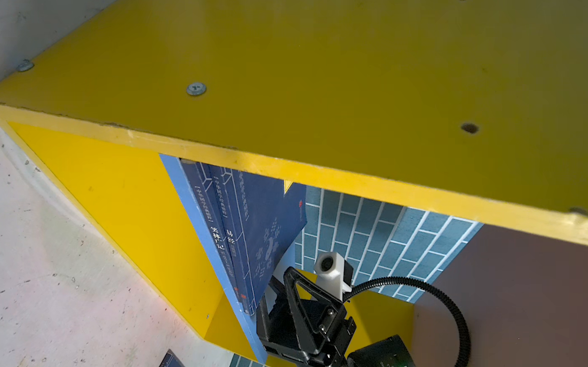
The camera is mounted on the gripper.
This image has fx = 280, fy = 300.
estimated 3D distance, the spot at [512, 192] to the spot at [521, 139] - 2.9 centimeters
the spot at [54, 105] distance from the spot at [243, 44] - 11.5 centimeters
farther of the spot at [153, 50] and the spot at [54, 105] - the spot at [153, 50]
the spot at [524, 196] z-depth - 10.9 centimeters
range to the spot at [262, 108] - 14.3 centimeters
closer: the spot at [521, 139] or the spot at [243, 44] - the spot at [521, 139]
